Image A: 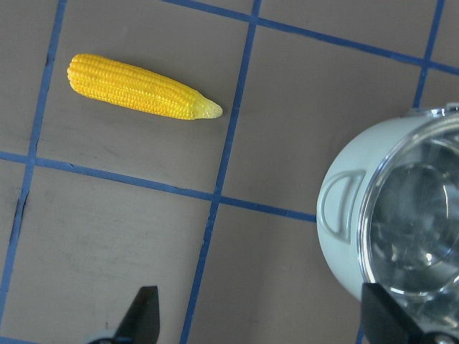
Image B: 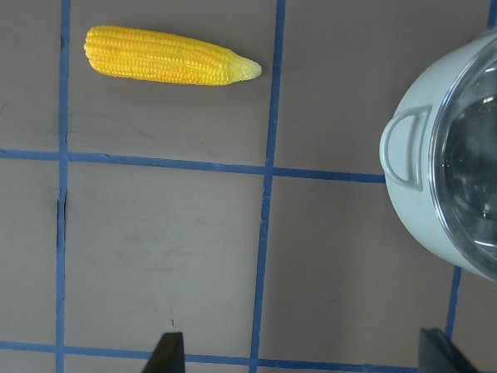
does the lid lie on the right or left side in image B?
right

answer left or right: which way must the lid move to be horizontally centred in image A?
left

